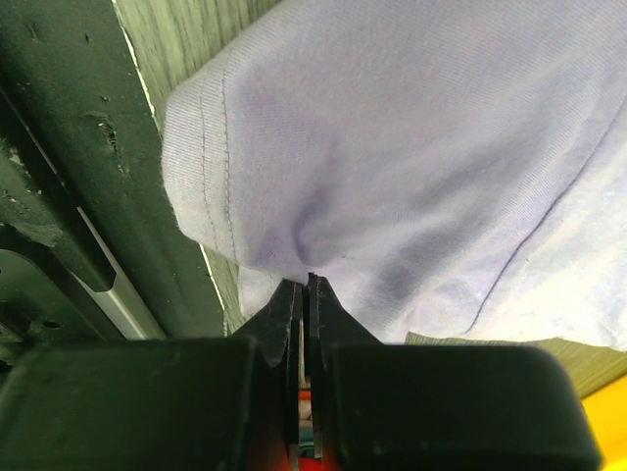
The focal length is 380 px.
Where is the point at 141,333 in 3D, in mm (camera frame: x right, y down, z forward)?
(-90, 51, 197)

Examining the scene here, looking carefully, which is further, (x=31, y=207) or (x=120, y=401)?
(x=31, y=207)

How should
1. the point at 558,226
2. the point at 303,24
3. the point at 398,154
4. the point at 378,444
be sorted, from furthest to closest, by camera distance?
the point at 558,226
the point at 398,154
the point at 303,24
the point at 378,444

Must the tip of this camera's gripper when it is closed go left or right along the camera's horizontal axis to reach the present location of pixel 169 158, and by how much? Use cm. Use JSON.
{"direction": "left", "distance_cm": 3.7}

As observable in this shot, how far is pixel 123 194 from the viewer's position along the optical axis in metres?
0.148

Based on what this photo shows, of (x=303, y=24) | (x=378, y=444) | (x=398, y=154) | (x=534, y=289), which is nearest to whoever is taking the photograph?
(x=378, y=444)

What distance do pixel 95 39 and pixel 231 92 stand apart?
46mm

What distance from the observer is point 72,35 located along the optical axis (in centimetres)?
10.2

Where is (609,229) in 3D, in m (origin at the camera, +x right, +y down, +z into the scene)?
(0.119, -0.002, 0.153)

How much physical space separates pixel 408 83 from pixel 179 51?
57 mm

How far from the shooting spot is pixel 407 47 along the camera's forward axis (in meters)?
0.090

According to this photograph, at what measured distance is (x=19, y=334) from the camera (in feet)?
0.564

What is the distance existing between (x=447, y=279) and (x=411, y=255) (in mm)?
24

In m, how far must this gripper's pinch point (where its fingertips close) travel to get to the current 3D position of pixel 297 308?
0.046

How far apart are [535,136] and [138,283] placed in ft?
0.594

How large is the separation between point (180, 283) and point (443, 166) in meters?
0.138

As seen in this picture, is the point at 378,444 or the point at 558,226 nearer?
the point at 378,444

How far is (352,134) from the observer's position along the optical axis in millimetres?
109

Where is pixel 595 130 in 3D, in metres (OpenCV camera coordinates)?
(0.087, -0.032, 0.117)

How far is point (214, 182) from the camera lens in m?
0.108

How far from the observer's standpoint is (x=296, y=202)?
123 mm

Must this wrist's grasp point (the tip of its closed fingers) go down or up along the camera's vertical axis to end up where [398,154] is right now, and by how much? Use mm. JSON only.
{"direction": "up", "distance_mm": 43}

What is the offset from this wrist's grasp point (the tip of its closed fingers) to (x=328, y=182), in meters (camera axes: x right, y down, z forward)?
(0.007, -0.035, -0.027)

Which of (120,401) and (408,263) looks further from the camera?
(408,263)

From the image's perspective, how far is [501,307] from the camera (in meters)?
0.187

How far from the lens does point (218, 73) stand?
0.295 feet

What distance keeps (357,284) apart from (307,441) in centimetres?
8.3
